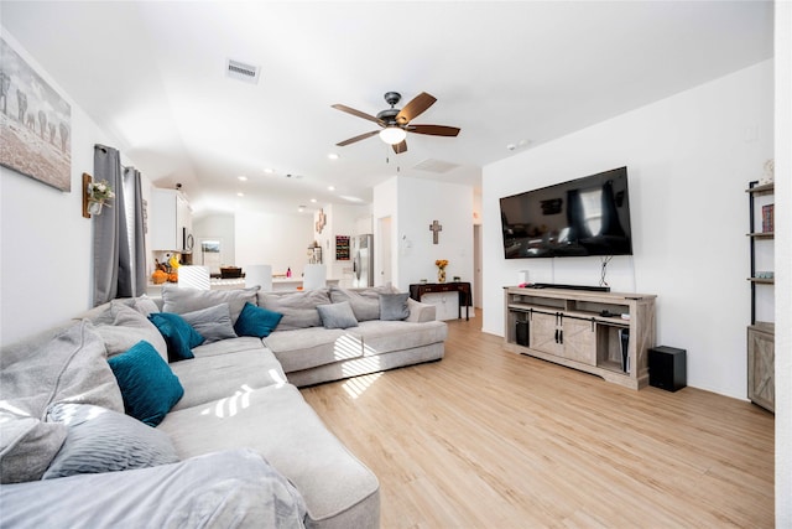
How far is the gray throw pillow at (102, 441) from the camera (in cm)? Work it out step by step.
Opposite edges: (43, 474), (179, 459)
True size ≈ 38.0 cm
Apparent size = √((179 − 43)² + (474 − 459)²) = 137 px
Focal length ≈ 310 px
Depth = focal length × true size / apparent size = 310 × 38.0 / 137 = 86.0 cm
